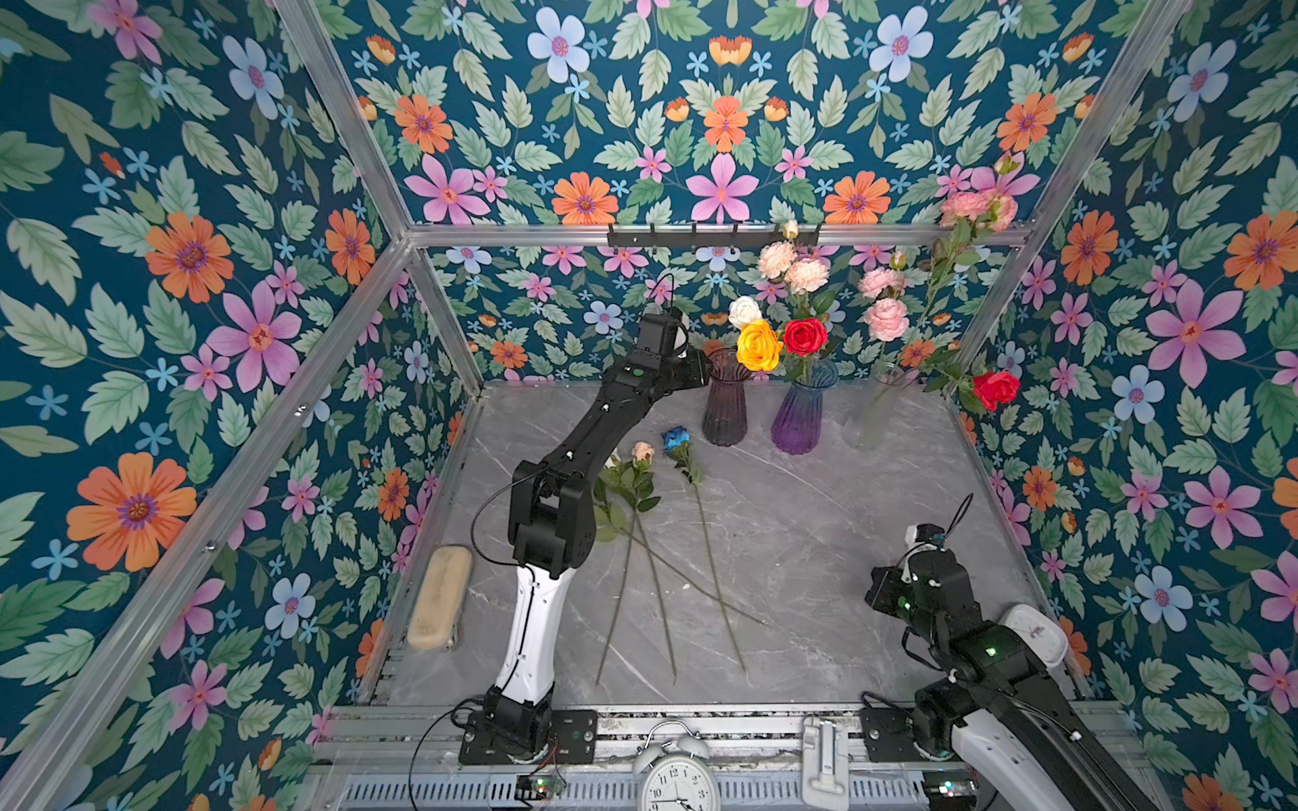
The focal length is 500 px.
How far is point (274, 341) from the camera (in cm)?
67.7
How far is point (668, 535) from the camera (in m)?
0.970
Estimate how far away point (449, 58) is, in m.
0.730
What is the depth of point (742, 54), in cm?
73.1
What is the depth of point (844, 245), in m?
0.989
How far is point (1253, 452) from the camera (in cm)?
59.8
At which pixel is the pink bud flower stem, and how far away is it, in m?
(994, 205), 0.858 m
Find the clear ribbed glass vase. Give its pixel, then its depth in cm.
(877, 411), 102.7 cm
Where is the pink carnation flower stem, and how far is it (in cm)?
(887, 313), 87.4 cm
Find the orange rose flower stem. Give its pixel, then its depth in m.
(759, 347), 0.700 m
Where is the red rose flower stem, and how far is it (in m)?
(983, 393), 0.715 m
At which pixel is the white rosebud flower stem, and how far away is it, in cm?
(743, 309), 74.5 cm
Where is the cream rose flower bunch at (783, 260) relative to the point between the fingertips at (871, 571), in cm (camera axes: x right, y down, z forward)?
-13.7, -53.7, 5.4
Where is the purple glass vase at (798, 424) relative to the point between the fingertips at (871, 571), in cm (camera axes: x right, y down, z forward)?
-8.0, -24.8, 19.4
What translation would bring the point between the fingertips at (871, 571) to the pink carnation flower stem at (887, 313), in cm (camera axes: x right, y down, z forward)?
4.6, -44.1, 4.8
